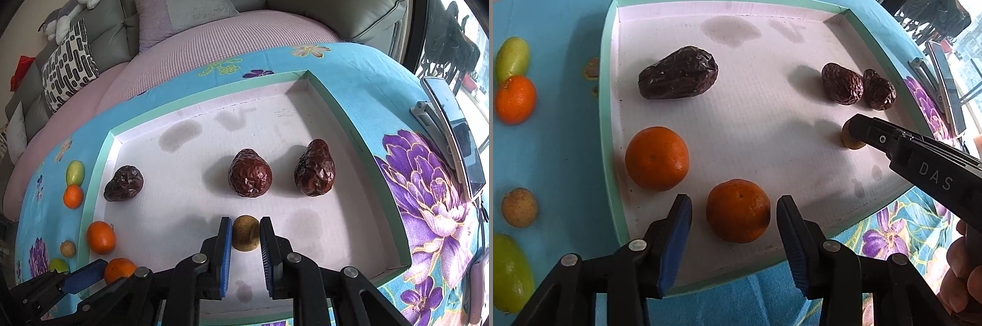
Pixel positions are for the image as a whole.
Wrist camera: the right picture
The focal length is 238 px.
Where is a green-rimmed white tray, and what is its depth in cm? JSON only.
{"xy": [608, 97], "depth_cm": 13.3}
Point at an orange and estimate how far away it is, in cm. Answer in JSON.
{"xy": [738, 211], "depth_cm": 11.3}
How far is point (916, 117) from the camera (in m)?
0.207
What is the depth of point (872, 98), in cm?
20.2
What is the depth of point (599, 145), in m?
0.140
